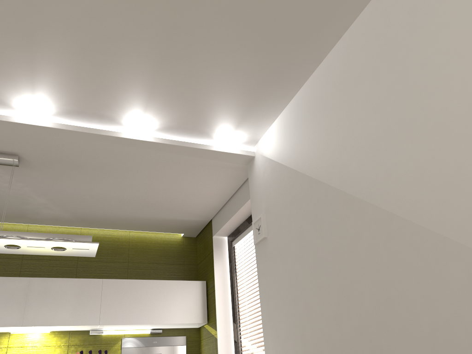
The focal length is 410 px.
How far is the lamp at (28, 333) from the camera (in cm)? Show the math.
Edge pixels: (10, 333), (50, 332)
Real size: about 37.4 cm
Size in the image = sqrt((50 - 10)^2 + (333 - 332)^2) = 40 px
Distance = focal length * real size / size in the image = 410 * 37.4 / 40 = 383.4 cm
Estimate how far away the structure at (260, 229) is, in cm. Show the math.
Edge pixels: (264, 213), (255, 244)
Real size: about 23.9 cm
Size in the image = sqrt((264 - 255)^2 + (244 - 213)^2) = 32 px
Distance = focal length * real size / size in the image = 410 * 23.9 / 32 = 306.2 cm
